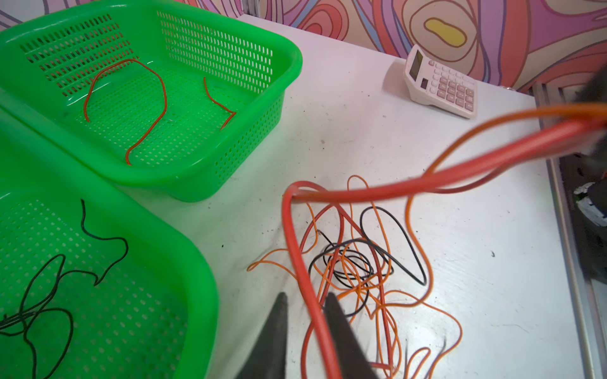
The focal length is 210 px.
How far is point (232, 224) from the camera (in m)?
0.253
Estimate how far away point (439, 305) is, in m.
0.216
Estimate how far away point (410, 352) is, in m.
0.194
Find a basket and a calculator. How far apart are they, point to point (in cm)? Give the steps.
Basket: pixel (188, 42), depth: about 37.4 cm
Calculator: pixel (439, 86), depth: about 38.7 cm
Gap across the image: about 45.6 cm
Depth gap = 38.7 - 37.4 = 1.3 cm
Total distance = sqrt(gap across the image^2 + depth gap^2) = sqrt(45.6^2 + 1.3^2) = 45.6 cm
